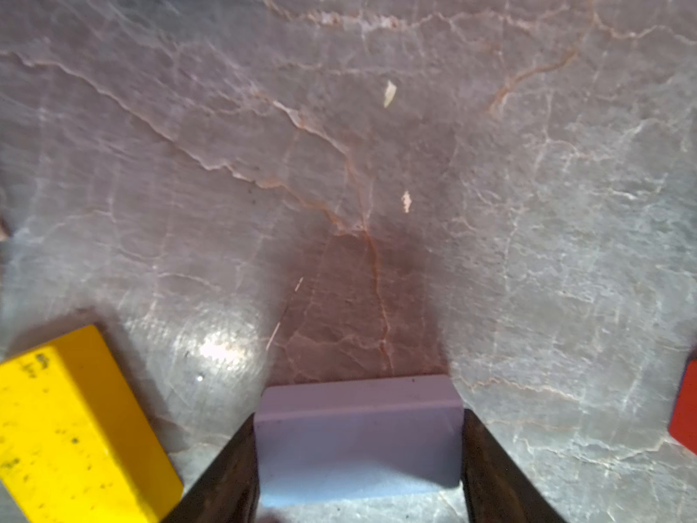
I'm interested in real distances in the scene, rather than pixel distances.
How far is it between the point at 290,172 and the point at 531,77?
7.6cm

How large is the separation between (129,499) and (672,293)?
182 millimetres

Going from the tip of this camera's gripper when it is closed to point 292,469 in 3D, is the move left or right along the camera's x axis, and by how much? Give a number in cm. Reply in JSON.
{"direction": "left", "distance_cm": 2.0}

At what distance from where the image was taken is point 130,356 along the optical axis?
0.309 ft

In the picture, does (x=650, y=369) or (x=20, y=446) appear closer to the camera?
(x=20, y=446)

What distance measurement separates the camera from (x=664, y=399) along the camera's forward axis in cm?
10.5

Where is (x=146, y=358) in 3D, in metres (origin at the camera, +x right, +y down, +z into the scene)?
(-0.063, 0.028, 0.094)

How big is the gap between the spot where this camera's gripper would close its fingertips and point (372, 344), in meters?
0.025

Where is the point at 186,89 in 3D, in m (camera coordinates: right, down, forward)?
(-0.044, -0.044, 0.082)

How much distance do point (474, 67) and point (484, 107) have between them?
1.1 cm

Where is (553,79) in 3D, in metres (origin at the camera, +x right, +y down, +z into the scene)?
(0.061, -0.051, 0.085)

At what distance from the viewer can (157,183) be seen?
0.086m

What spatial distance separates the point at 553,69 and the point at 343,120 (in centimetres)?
6.4

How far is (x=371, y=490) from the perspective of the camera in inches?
3.38

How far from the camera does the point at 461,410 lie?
0.084m

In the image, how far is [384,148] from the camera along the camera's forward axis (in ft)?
0.283

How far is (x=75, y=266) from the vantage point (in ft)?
0.292

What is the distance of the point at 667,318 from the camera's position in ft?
0.325

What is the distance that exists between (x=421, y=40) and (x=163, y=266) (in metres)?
0.097

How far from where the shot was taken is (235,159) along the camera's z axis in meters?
0.086

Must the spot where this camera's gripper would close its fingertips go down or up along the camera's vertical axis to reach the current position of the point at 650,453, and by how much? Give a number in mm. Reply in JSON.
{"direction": "down", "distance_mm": 20}

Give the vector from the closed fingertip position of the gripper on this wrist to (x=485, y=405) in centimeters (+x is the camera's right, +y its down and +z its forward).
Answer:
(4.5, -0.2, 0.7)

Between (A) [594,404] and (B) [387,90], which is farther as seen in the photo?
(A) [594,404]

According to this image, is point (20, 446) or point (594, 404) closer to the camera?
point (20, 446)

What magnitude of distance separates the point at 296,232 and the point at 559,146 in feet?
0.280
